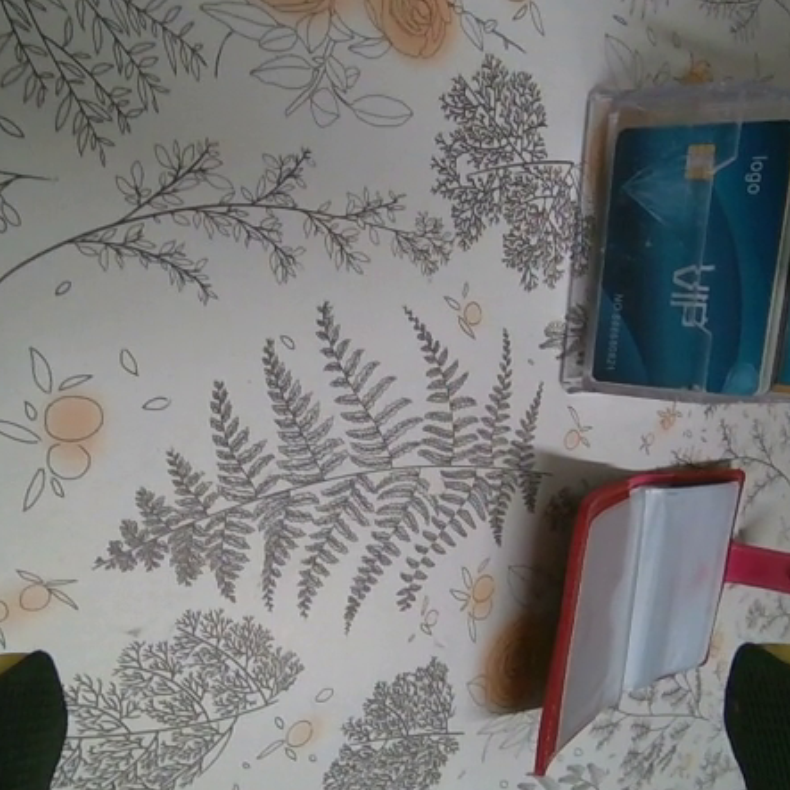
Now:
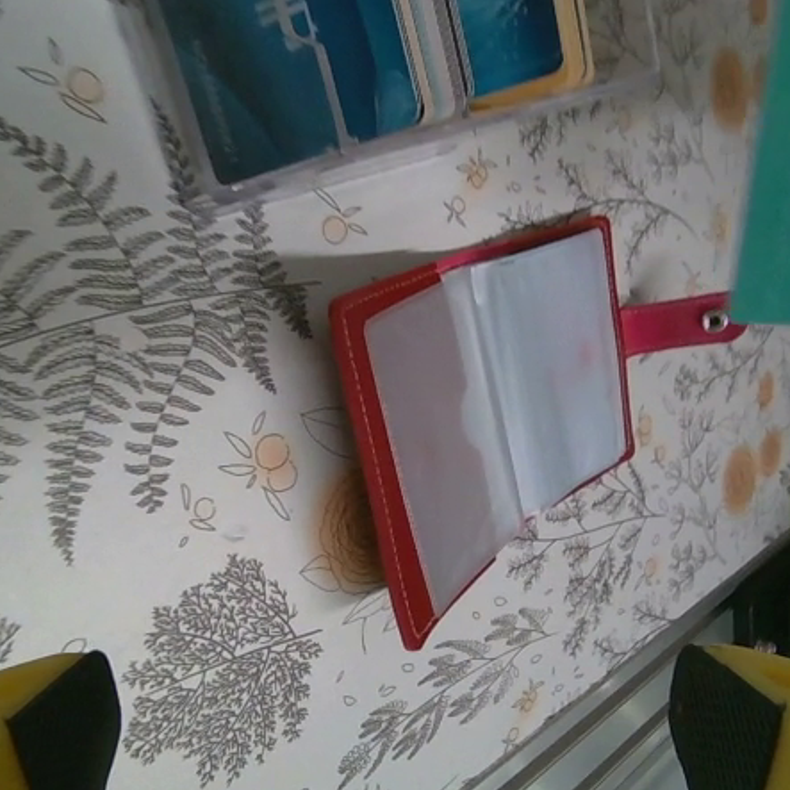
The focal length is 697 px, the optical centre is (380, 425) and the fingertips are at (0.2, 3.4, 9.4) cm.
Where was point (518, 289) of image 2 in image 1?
[674, 513]
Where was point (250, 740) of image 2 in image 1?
out of view
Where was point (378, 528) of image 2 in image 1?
[552, 669]
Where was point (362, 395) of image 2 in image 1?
[578, 565]
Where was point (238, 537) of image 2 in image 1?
[441, 645]
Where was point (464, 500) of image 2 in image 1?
[594, 664]
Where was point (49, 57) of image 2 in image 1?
[461, 293]
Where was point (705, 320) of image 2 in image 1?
out of view
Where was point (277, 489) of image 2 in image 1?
[476, 617]
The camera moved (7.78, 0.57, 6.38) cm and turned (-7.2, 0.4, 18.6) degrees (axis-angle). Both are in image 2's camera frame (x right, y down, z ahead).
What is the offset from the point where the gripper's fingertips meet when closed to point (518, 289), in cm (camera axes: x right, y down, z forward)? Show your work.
Match in image 1: (674, 513)
Lens distortion: small
Without the rotation = (674, 513) rotated by (7.2, -0.4, -18.6) degrees = (667, 329)
Parallax in x = 667 - 518 = 149 px
Pixels from centre = 667 - 380 = 287 px
Depth = (focal length · move right - pixels from centre · move ahead) / parallax = (697 · 7.78 - 287 · 6.38) / 149 = (5422.66 - 1831.06) / 149 = 3591.6 / 149 = 24.1 cm
Right of the camera = (x - centre x) · depth / focal length = (518 - 380) · 24.1 / 697 = 4.8 cm
Down from the camera = (y - centre y) · depth / focal length = (289 - 425) · 24.1 / 697 = -4.7 cm
From the fingertips = (right, down, depth) - fingertips = (4.8, -4.7, 24.1) - (0.2, 3.4, 9.4) = (4.6, -8.1, 14.7) cm
If I closed now, would that point be between the fingertips? no
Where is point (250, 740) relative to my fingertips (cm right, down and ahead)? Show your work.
Match in image 1: out of view, so can't triangulate
Depth by eye ≈ 19.8 cm
Right of the camera = (x - centre x) · depth / focal length = (250 - 380) · 19.8 / 697 = -3.7 cm
Down from the camera = (y - centre y) · depth / focal length = (740 - 425) · 19.8 / 697 = 8.9 cm
From the fingertips = (right, down, depth) - fingertips = (-3.7, 8.9, 19.8) - (0.2, 3.4, 9.4) = (-3.9, 5.5, 10.4) cm
If I closed now, would that point be between the fingertips? no
